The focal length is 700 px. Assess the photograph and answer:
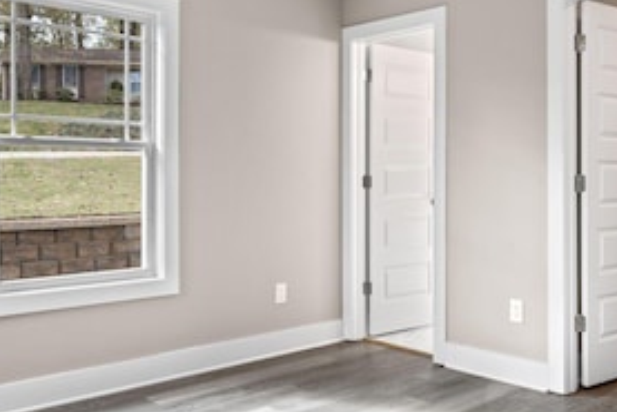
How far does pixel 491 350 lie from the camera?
13.4 feet

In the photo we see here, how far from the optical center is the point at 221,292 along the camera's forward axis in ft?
14.4

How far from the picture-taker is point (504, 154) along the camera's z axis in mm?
3975

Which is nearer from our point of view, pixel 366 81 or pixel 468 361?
pixel 468 361

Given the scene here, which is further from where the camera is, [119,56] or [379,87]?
[379,87]

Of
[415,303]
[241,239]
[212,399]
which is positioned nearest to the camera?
[212,399]

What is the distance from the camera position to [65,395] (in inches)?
148

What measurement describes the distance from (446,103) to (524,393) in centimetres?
175

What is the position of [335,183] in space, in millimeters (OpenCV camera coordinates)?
(201, -163, 4983)

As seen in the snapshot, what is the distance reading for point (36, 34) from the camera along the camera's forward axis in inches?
146

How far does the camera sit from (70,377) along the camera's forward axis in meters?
3.77

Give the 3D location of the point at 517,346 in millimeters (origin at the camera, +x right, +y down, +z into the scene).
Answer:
(1207, 803, 3956)

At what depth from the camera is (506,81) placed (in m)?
3.95

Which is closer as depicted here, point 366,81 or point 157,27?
point 157,27

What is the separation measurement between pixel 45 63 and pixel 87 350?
154 cm

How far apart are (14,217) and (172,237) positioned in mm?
849

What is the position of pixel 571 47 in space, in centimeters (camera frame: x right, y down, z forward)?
(143, -86, 367)

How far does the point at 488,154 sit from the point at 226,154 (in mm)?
1610

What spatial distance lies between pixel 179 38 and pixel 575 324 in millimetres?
2783

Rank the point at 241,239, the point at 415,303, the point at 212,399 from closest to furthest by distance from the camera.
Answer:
the point at 212,399
the point at 241,239
the point at 415,303

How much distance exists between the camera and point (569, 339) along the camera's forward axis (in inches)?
146

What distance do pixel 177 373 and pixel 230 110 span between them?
161 cm

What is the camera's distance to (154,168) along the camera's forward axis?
13.6 ft
